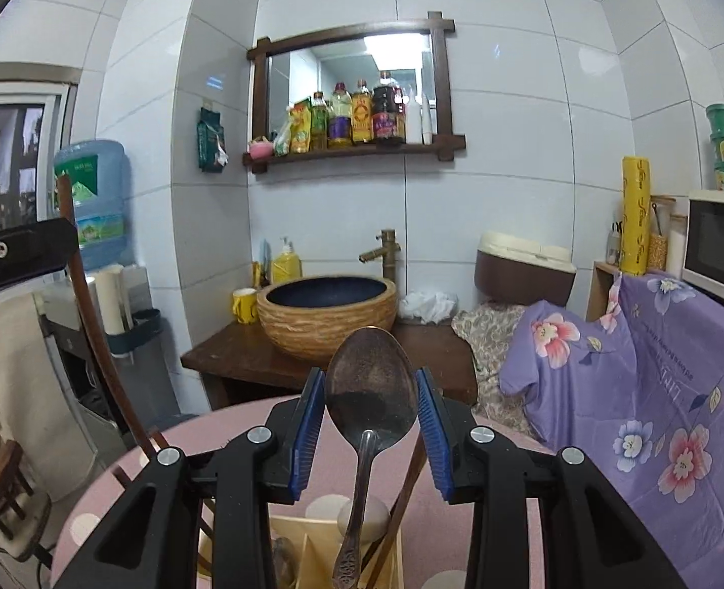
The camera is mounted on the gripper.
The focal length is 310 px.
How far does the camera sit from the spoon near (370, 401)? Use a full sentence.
The distance from the camera to the spoon near (370, 401) comes out to 11 centimetres.
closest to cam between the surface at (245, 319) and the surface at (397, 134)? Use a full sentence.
Between the surface at (245, 319) and the surface at (397, 134), the one more in the foreground is the surface at (397, 134).
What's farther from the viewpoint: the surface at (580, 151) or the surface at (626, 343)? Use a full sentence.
Of the surface at (580, 151) and the surface at (626, 343), the more distant from the viewpoint is the surface at (580, 151).
